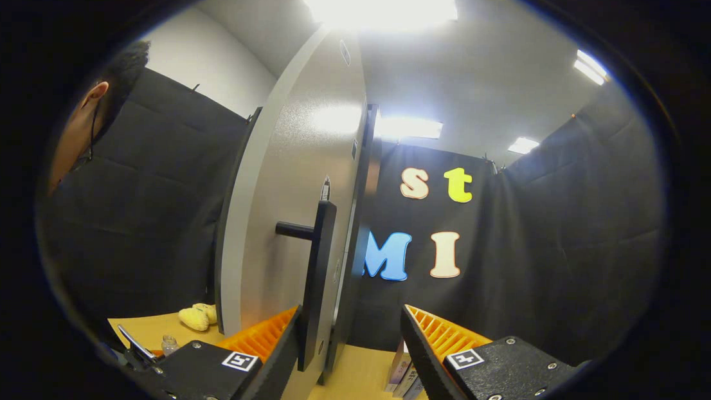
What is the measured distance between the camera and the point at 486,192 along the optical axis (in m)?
0.95

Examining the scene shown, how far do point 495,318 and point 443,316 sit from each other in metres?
0.24

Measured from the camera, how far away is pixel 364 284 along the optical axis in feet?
2.71

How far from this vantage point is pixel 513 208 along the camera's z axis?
75.3 cm

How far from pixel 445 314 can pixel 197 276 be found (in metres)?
1.07

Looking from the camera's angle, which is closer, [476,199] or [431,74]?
[476,199]

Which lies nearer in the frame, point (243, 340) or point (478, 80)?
point (243, 340)

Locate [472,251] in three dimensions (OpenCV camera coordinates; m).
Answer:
(0.544, 0.257, 0.822)

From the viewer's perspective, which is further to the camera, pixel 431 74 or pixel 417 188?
pixel 431 74

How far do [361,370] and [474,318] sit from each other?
520 millimetres

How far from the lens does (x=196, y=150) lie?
63.3 centimetres

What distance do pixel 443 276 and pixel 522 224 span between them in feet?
1.49

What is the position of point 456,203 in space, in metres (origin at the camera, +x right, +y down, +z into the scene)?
(0.513, 0.012, 0.959)

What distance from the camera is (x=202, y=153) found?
26.12 inches

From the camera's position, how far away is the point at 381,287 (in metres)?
0.81

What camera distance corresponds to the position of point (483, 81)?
133.0 centimetres

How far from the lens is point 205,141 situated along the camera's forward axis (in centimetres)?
67.0
